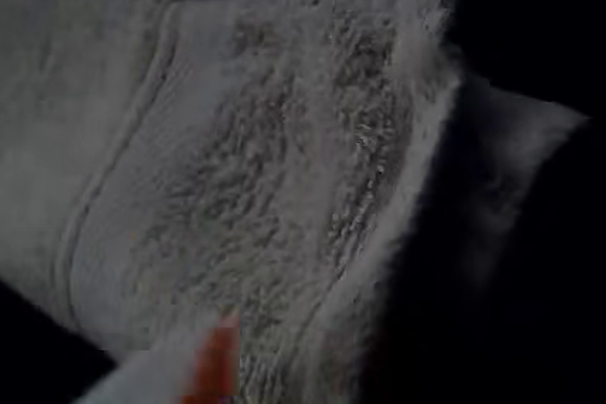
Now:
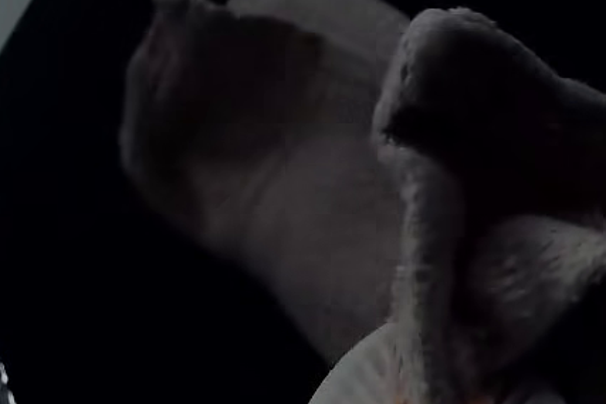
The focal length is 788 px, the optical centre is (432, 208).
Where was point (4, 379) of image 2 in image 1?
out of view
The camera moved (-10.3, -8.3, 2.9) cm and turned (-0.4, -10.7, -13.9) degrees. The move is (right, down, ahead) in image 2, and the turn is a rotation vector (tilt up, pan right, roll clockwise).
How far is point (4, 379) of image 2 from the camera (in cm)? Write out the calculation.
Same point in image 1: out of view, so can't triangulate
Estimated depth ~ 33.1 cm
